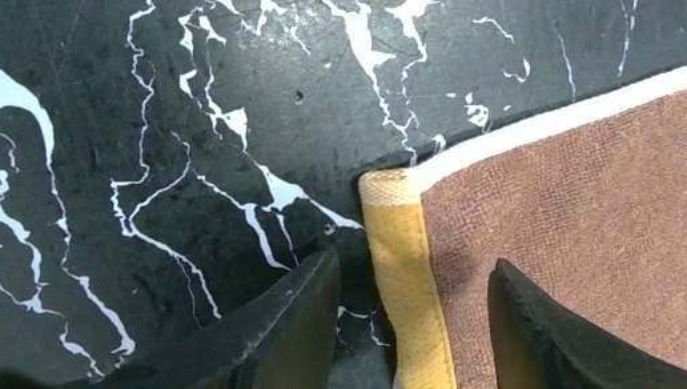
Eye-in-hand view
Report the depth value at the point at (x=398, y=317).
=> 15.7 centimeters.
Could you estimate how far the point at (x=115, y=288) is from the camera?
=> 14.0 centimeters.
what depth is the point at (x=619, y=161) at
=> 16.9 centimeters.
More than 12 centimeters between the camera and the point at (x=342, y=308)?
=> Yes.
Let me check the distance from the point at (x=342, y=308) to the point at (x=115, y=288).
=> 5.5 centimeters.
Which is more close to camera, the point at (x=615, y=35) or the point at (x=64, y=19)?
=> The point at (x=64, y=19).
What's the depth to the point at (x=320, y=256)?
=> 14.4 centimeters.
